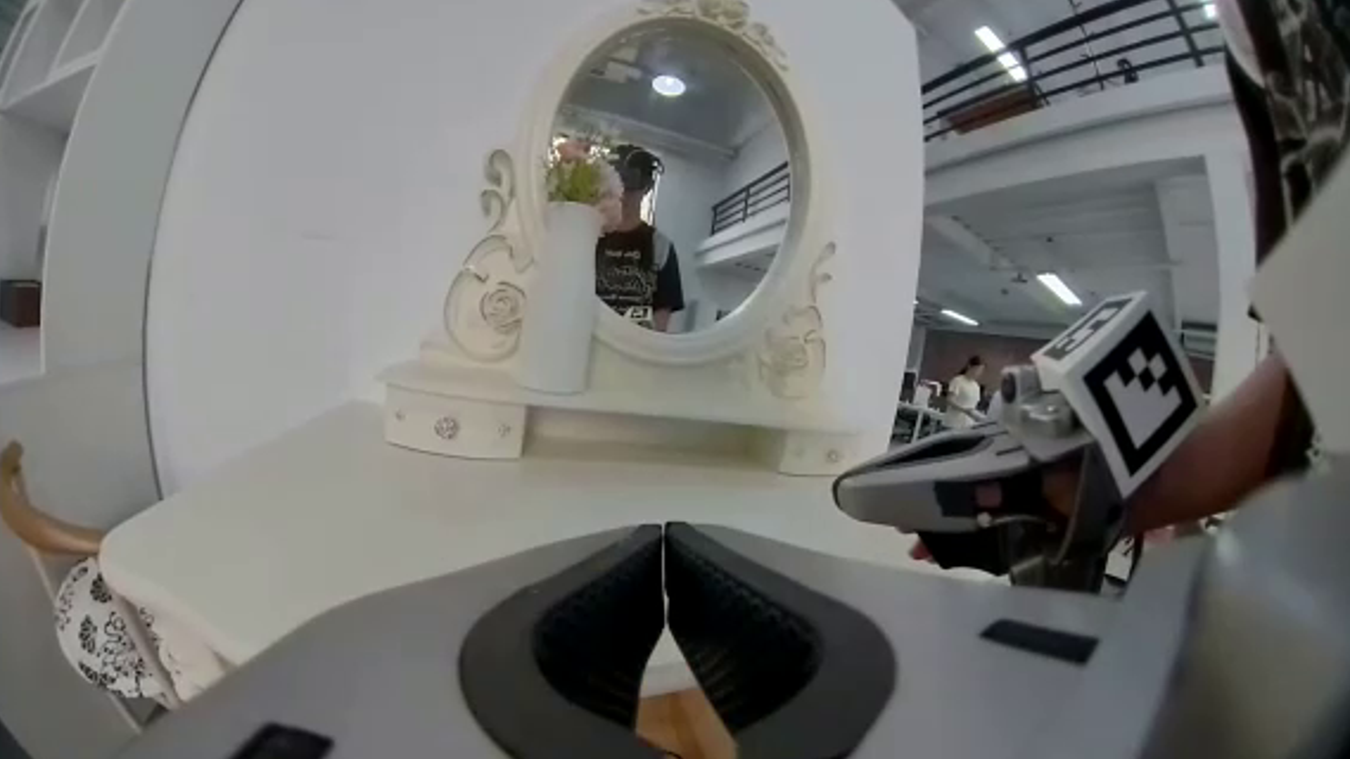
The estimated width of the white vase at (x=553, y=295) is 0.09 m.
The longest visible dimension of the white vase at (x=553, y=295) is 0.24 m.
